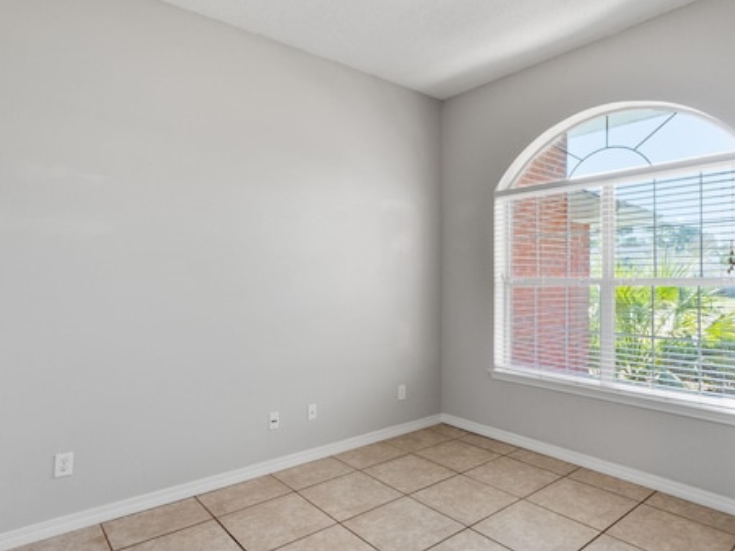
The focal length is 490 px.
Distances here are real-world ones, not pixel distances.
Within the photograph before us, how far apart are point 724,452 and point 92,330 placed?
3.37 m

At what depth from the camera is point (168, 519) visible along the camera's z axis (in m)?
2.59

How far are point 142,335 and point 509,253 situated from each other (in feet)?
8.49

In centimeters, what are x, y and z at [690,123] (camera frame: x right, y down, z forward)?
(189, -89, 277)

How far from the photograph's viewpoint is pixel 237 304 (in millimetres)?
3050

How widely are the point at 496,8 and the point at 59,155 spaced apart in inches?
95.7

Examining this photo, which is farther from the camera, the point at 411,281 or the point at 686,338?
the point at 411,281

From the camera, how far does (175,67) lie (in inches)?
111

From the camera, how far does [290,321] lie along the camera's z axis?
3.29 m

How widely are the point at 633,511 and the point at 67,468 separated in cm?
291

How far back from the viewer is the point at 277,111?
3227 millimetres

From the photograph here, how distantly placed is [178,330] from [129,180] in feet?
2.80

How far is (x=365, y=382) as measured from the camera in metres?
3.68

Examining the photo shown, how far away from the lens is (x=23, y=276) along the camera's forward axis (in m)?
2.38

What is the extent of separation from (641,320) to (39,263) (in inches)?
131

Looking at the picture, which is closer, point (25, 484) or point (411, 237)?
point (25, 484)

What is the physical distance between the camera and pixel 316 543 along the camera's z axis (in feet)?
7.63

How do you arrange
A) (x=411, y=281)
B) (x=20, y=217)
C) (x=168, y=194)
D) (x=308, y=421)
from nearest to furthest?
1. (x=20, y=217)
2. (x=168, y=194)
3. (x=308, y=421)
4. (x=411, y=281)

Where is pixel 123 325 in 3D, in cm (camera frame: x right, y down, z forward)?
(-128, 26, 265)

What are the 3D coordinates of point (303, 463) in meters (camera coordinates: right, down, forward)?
(-0.42, 1.26, 3.31)

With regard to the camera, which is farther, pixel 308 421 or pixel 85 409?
pixel 308 421

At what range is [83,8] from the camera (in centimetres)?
254

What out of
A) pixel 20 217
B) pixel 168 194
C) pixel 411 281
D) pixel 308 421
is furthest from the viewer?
pixel 411 281
